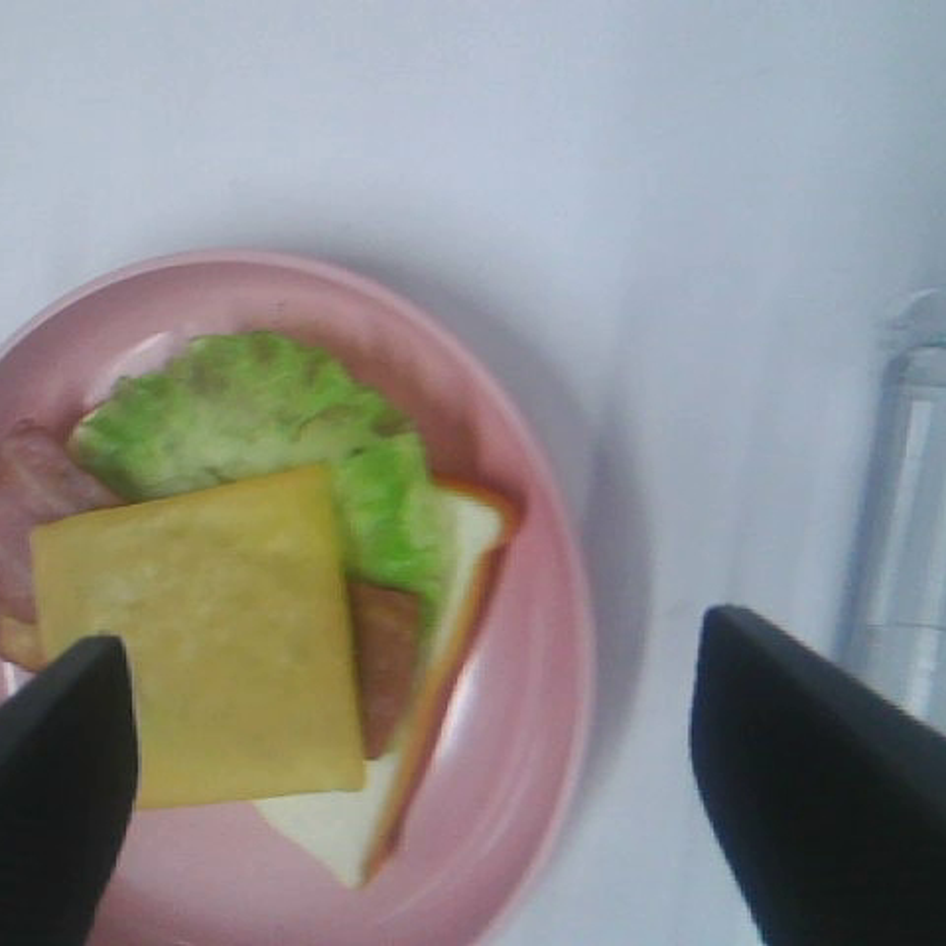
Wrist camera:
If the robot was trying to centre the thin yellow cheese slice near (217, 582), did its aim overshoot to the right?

yes

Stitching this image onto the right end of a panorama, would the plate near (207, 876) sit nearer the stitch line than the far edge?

yes

